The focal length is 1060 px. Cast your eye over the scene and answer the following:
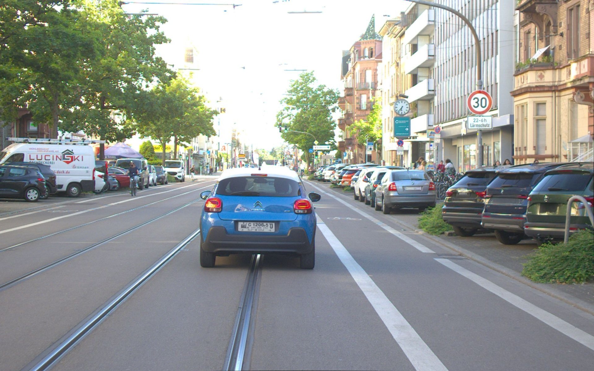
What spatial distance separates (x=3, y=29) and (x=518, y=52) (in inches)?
1348

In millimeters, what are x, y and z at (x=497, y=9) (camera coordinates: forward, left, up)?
(62560, -11973, 10089)

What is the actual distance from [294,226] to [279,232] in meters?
0.23

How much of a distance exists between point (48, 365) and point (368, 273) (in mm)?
8034

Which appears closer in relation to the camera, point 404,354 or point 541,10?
point 404,354

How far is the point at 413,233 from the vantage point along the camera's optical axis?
84.3ft

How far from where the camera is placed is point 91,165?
48.9 metres

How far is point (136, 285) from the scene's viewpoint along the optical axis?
13.4 metres

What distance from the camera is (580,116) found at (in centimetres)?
4455

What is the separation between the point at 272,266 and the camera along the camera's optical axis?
15861 mm

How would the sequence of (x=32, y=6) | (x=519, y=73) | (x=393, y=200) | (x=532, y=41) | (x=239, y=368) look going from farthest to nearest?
1. (x=519, y=73)
2. (x=532, y=41)
3. (x=393, y=200)
4. (x=32, y=6)
5. (x=239, y=368)

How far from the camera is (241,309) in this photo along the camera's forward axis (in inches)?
441

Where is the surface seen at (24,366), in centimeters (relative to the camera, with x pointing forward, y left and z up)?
(810, 207, -140)

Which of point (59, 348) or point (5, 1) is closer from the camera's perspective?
point (59, 348)

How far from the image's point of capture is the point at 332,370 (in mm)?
8066

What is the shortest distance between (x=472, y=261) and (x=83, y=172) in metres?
32.6

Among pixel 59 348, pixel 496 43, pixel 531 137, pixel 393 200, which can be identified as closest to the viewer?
pixel 59 348

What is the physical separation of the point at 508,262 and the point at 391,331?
27.8 ft

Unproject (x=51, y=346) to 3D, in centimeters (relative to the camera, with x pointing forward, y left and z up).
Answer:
(895, 206, -138)

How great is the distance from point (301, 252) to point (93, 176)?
116 ft

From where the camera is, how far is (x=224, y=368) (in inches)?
315

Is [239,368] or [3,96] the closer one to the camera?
[239,368]

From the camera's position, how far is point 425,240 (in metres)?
23.7
